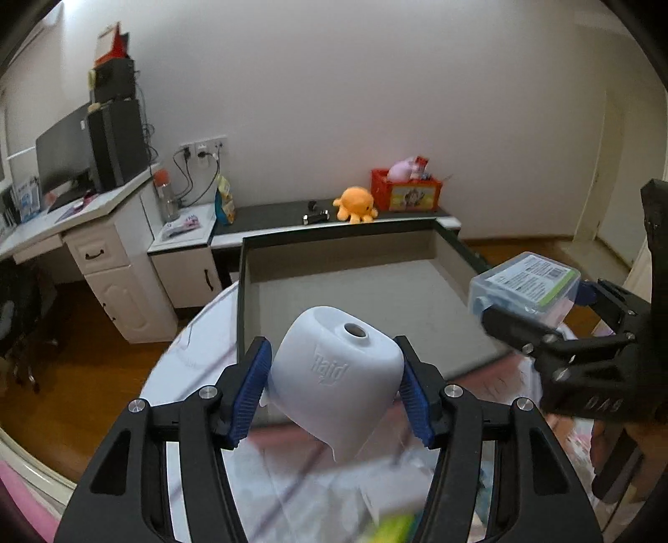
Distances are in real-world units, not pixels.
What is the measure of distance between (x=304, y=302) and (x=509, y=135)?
1.850m

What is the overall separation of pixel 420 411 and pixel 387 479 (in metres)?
0.138

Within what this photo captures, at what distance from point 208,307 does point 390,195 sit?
1.052 m

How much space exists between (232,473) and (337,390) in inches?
6.03

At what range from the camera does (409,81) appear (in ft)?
3.245

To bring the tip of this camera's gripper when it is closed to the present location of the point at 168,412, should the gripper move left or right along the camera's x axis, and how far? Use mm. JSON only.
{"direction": "left", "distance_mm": 53}

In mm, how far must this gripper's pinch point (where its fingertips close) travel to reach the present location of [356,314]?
157

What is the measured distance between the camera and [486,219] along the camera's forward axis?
5.339 ft

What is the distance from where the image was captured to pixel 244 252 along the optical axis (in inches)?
11.65

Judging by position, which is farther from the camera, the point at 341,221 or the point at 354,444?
the point at 341,221

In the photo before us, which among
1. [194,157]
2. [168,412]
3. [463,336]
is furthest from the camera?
[194,157]

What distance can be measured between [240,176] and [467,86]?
54.10 inches

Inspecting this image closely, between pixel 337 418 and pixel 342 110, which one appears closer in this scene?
pixel 337 418

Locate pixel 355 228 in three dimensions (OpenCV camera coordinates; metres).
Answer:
(0.036, -0.061, 0.334)

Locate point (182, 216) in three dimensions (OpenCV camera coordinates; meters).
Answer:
(-0.703, -0.284, 1.084)

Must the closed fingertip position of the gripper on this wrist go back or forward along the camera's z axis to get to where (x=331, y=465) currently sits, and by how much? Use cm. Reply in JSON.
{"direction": "forward", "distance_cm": 3.0}

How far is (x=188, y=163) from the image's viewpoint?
3.410 ft

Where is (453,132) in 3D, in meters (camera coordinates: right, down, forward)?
(0.725, -0.823, 1.192)

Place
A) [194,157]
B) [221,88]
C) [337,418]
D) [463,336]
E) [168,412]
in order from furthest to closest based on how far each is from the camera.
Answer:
[194,157] → [221,88] → [463,336] → [337,418] → [168,412]

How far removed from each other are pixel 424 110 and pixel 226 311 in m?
1.384

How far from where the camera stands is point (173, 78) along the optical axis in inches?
30.09

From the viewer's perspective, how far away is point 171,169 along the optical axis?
1034 millimetres

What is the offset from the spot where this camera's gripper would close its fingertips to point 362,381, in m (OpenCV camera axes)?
(0.012, 0.002, -0.049)

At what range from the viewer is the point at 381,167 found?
1.272 m

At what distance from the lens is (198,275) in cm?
102.1

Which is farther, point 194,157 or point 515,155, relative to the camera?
point 515,155

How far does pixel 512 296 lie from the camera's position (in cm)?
12.3
